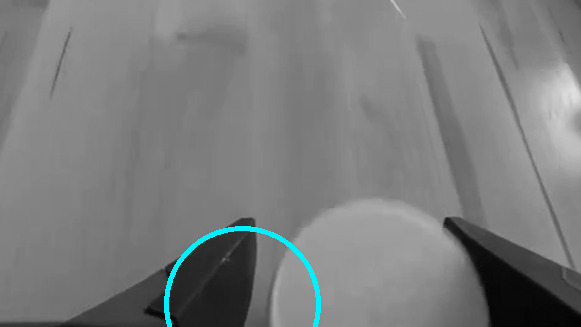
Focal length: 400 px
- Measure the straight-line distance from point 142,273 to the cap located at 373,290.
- My estimate is 8.8 cm.
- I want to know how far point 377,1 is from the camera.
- I'd say 22.0 cm.
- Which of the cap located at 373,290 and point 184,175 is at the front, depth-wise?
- The nearer one is the cap located at 373,290.
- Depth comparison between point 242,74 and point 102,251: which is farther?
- Point 242,74 is further.
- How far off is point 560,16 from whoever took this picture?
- About 23.7 cm.
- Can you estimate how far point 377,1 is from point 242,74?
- Approximately 9.3 cm.
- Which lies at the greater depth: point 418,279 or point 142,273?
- I'd go with point 142,273.
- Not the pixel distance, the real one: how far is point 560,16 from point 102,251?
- It's about 27.9 cm.
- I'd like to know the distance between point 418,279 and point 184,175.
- Around 10.2 cm.
